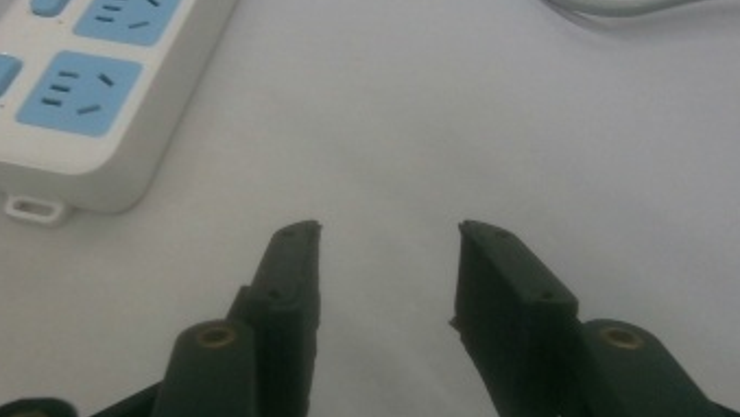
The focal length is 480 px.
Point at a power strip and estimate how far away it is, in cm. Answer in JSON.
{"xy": [53, 118], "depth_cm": 16.0}
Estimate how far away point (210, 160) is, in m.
0.188
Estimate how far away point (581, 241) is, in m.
0.174
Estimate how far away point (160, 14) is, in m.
0.182
